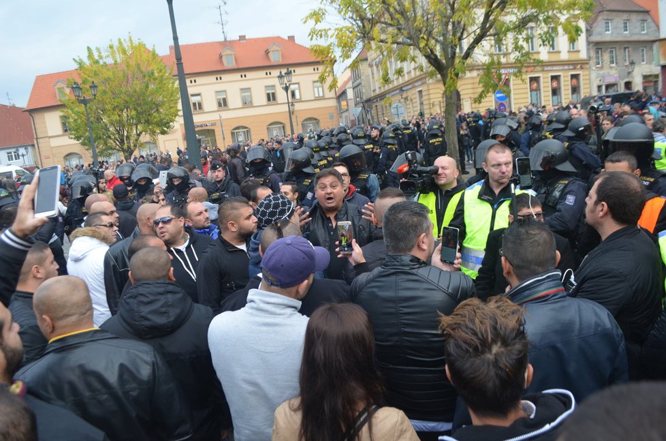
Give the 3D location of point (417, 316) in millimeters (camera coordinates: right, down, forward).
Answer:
(438, 500, 2400)

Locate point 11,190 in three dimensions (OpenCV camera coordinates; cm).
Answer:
(-652, -61, 936)

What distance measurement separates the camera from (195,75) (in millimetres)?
55312

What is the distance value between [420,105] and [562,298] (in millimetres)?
39353

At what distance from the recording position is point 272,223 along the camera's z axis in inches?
151

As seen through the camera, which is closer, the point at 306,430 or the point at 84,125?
the point at 306,430

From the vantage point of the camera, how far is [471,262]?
405 cm

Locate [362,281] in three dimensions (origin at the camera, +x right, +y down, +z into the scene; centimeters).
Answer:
(17, 36, 268)

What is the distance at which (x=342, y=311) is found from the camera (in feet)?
6.70

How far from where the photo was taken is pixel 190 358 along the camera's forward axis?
2.86m

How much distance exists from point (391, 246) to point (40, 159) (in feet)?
205

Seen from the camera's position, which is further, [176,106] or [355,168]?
[176,106]

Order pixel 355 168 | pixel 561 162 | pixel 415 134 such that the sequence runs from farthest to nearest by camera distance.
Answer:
pixel 415 134
pixel 355 168
pixel 561 162

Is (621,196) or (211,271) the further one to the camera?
(211,271)

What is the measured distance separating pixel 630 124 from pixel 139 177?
8149 millimetres

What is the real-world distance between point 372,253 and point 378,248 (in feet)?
0.23

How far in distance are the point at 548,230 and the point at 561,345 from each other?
72 centimetres

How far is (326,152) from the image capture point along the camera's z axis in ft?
35.4

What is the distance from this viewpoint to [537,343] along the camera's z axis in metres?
2.17

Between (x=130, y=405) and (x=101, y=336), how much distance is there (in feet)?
1.29

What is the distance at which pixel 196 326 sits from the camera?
2934 mm

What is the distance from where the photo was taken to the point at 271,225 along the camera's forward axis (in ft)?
11.5

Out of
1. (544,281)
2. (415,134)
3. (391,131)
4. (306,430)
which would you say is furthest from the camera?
(415,134)
